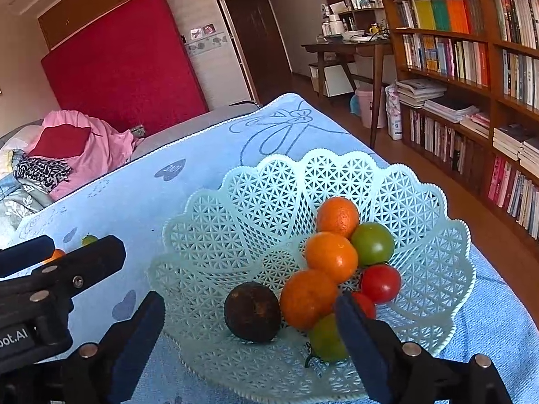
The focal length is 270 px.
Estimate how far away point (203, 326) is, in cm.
16.4
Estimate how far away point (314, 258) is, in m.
0.184
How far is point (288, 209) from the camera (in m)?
0.254
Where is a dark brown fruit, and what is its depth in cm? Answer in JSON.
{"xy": [253, 312], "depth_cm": 16.2}
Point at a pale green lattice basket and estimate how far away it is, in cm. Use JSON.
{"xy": [242, 218], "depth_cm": 24.7}
